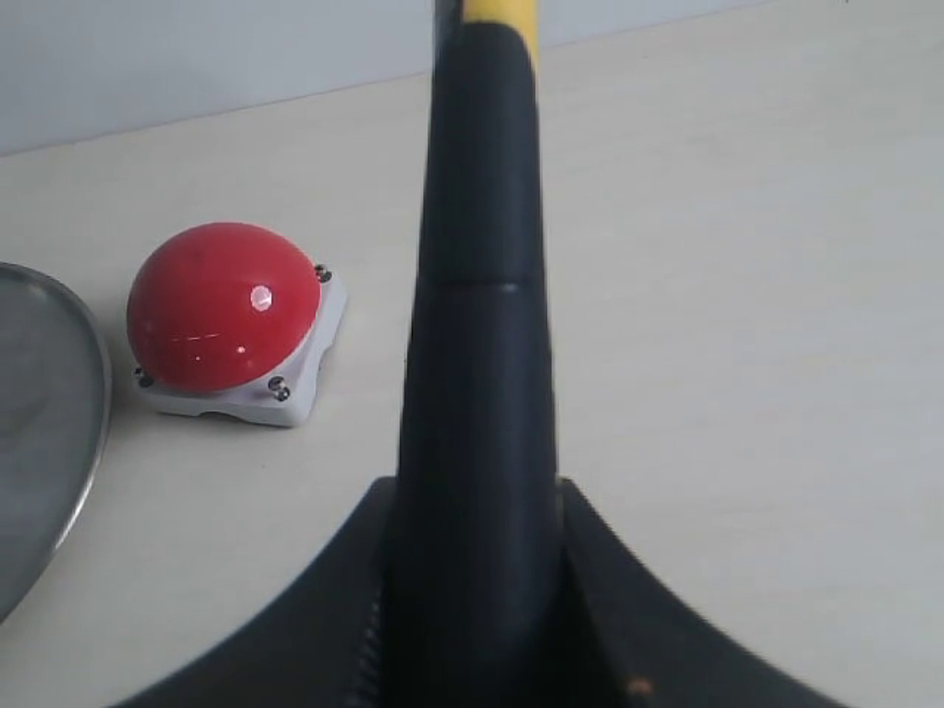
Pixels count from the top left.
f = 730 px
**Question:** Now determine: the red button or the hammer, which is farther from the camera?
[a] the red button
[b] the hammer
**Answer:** a

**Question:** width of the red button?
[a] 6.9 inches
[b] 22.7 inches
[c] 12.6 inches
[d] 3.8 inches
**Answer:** d

